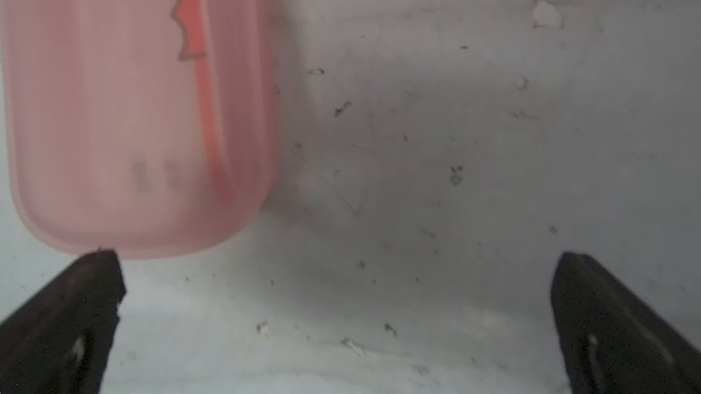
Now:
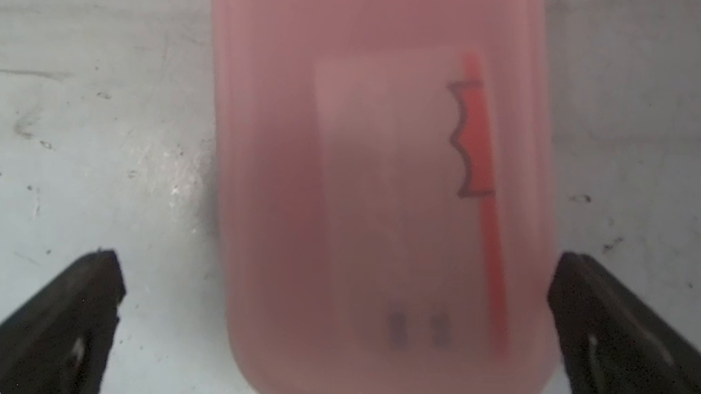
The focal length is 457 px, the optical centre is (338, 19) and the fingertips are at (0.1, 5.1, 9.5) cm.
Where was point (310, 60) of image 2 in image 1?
out of view
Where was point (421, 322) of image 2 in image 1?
[156, 166]
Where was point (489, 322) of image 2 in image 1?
[207, 161]
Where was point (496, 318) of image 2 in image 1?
[212, 158]
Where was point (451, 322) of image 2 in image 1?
[179, 164]
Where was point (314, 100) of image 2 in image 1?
out of view
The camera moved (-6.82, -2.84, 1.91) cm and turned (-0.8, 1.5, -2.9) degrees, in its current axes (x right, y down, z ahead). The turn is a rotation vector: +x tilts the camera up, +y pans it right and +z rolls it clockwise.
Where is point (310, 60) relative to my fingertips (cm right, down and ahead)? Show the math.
Same point in image 1: out of view, so can't triangulate
Depth by eye ≈ 10.6 cm
Right of the camera = (x − centre x) × depth ÷ focal length = (310 − 338) × 10.6 ÷ 457 = -0.6 cm
Down from the camera = (y − centre y) × depth ÷ focal length = (60 − 19) × 10.6 ÷ 457 = 1.0 cm
Offset = (right, down, depth) − fingertips = (-0.6, 1.0, 10.6) − (0.1, 5.1, 9.5) = (-0.7, -4.1, 1.1) cm
Is that point where the fingertips would close? no
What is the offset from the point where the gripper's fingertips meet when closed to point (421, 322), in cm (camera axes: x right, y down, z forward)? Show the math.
Same point in image 1: (156, 166)
Lens distortion: small
Corrected for the turn = (156, 166) rotated by (0.8, -1.5, 2.9) degrees = (136, 151)
Disparity in x = 136 − 421 = -285 px
Pixels from centre = 136 − 338 = -202 px
Depth = (focal length × move right − pixels from centre × move ahead) ÷ disparity = (457 × (-6.82) − (-202) × 1.91) ÷ (-285) = (-3116.74 − (-385.82)) ÷ (-285) = -2730.92 ÷ (-285) = 9.6 cm
Right of the camera ≈ 1.7 cm
Down from the camera ≈ 5.9 cm
Offset = (right, down, depth) − fingertips = (1.7, 5.9, 9.6) − (0.1, 5.1, 9.5) = (1.6, 0.8, 0.1) cm
Is that point where the fingertips would close? yes
